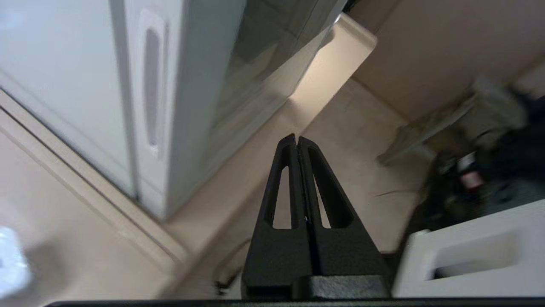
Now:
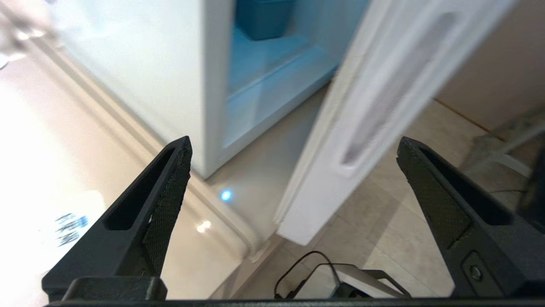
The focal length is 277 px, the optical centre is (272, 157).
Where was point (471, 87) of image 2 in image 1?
[399, 81]
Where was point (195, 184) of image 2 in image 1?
[123, 203]
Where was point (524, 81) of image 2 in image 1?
[439, 80]
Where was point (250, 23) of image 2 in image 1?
hidden
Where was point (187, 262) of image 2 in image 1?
[117, 283]
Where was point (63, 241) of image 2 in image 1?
out of view
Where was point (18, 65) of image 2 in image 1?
out of view
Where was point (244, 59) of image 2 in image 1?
hidden
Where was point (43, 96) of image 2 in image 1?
out of view
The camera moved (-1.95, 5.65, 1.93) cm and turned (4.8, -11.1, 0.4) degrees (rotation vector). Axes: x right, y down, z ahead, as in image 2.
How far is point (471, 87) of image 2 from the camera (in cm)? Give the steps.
In image 1: (399, 81)
Lens distortion: small
Without the rotation = (399, 81) rotated by (-4.8, 11.1, -0.4) degrees = (467, 97)
Parallax in y = 97 - 87 = 10 px
Pixels from centre = 97 - 157 = -60 px
Depth = (focal length * move down - pixels from centre * move ahead) / parallax = (277 * 5.65 - (-60) * 1.93) / 10 = (1565.05 - (-115.8)) / 10 = 1680.85 / 10 = 168.1 cm
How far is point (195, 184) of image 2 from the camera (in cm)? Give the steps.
In image 1: (123, 203)
Lens distortion: small
Without the rotation = (123, 203) rotated by (-4.8, 11.1, -0.4) degrees = (185, 223)
Parallax in y = 223 - 184 = 39 px
Pixels from centre = 223 - 157 = 66 px
Depth = (focal length * move down - pixels from centre * move ahead) / parallax = (277 * 5.65 - 66 * 1.93) / 39 = (1565.05 - 127.38) / 39 = 1437.67 / 39 = 36.9 cm
